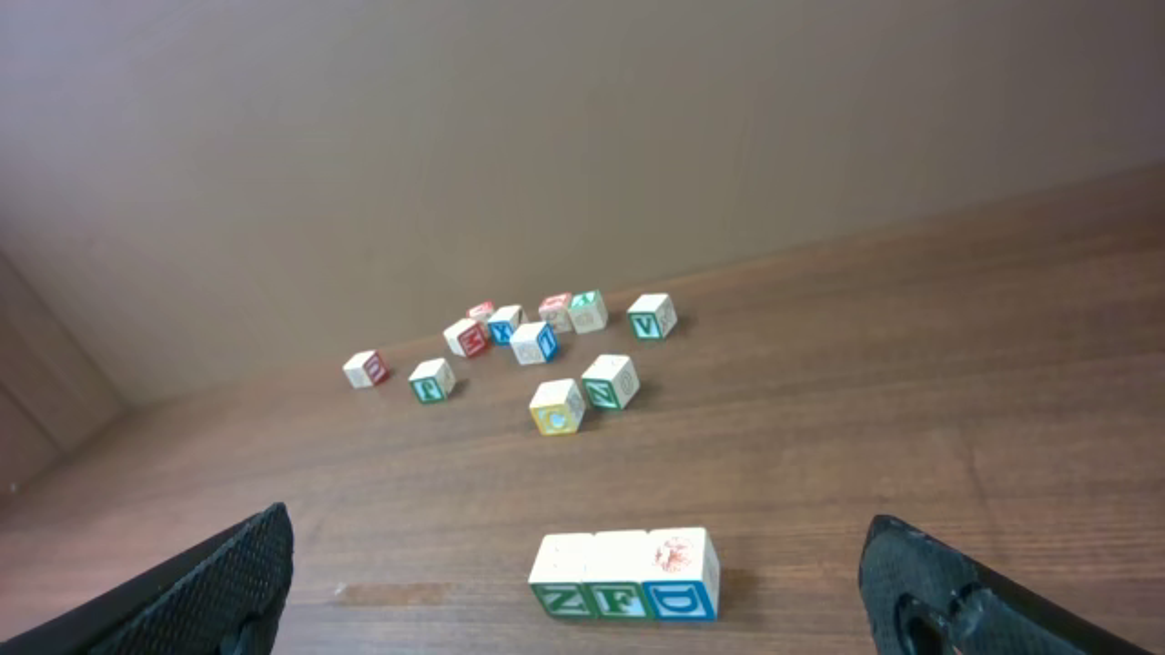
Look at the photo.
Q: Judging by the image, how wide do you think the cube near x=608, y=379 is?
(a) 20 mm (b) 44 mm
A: b
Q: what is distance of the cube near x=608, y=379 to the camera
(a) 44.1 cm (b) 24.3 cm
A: a
